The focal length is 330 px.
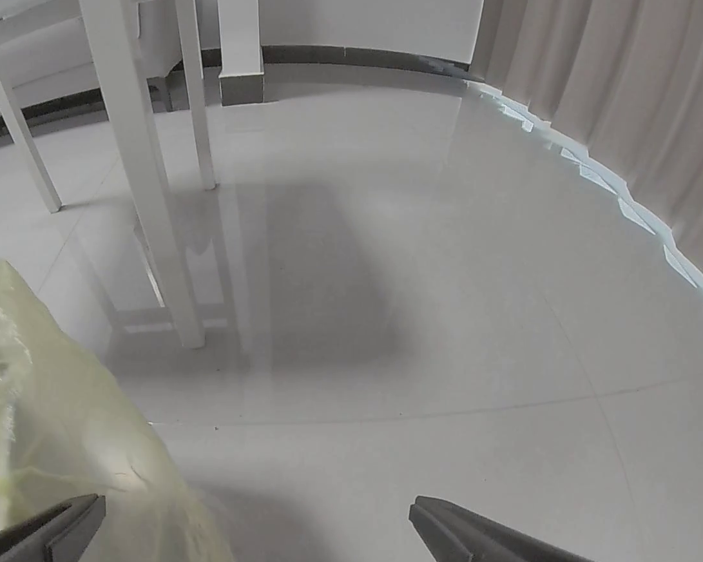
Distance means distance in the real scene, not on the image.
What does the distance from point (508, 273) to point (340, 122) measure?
643mm

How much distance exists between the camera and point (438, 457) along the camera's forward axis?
1.027 ft

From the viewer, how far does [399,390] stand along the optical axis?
36.0 cm

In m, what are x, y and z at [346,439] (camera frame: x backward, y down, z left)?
(-0.309, 0.154, -0.001)

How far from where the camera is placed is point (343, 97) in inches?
45.11

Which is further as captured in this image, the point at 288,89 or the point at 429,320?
the point at 288,89

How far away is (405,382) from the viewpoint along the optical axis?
1.212 ft

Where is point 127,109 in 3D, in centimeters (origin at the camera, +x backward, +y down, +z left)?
(-17.5, -11.8, 13.4)

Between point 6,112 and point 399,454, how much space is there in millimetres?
786

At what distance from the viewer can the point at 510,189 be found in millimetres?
801

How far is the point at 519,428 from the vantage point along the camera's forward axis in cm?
35.4

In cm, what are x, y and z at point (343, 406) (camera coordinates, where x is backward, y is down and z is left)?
(-33.4, 12.8, 0.5)

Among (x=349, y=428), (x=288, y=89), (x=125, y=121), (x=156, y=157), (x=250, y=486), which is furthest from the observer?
(x=288, y=89)

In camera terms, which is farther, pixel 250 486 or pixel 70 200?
pixel 70 200

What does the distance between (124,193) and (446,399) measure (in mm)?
672

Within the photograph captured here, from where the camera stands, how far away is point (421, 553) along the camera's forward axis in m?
0.24

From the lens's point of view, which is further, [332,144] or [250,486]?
[332,144]

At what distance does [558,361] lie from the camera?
43.9cm

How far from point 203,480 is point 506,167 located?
986 mm

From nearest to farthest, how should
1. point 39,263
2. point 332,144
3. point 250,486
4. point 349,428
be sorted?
point 250,486 < point 349,428 < point 39,263 < point 332,144

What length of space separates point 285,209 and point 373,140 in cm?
41.2

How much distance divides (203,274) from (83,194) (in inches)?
16.40

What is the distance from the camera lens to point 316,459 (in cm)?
28.8
